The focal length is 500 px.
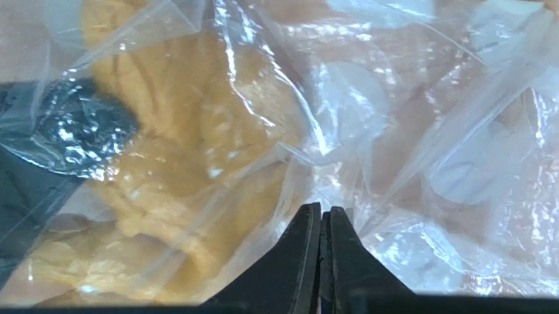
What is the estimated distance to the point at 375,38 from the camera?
145 millimetres

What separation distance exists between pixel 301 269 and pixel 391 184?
0.238 feet

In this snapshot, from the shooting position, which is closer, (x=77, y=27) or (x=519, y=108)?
(x=519, y=108)

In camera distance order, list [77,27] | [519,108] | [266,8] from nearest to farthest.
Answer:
[519,108] → [266,8] → [77,27]

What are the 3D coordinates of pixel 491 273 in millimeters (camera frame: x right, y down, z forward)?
(67, 37, 152)

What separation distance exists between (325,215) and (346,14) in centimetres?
6.0

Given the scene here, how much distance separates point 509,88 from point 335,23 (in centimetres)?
5.4

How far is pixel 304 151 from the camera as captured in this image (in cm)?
16.3

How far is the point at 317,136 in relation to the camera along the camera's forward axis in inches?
6.33

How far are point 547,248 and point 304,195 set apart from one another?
77 millimetres

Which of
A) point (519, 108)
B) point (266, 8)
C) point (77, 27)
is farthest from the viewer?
point (77, 27)

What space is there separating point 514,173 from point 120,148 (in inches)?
4.95

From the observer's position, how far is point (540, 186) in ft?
0.456

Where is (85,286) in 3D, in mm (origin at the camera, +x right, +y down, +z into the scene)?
(-71, 48, 187)

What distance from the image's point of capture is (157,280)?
0.186 metres

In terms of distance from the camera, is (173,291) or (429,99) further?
(173,291)

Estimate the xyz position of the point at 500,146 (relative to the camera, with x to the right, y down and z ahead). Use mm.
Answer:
(64, -3, 139)

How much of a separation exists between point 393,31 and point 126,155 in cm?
9.6

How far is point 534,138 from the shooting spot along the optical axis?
13.5 centimetres

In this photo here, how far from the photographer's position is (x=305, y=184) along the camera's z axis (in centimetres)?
16.5

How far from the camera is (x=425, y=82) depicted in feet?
0.470

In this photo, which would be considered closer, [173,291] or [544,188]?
[544,188]

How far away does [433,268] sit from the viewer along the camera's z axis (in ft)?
0.522
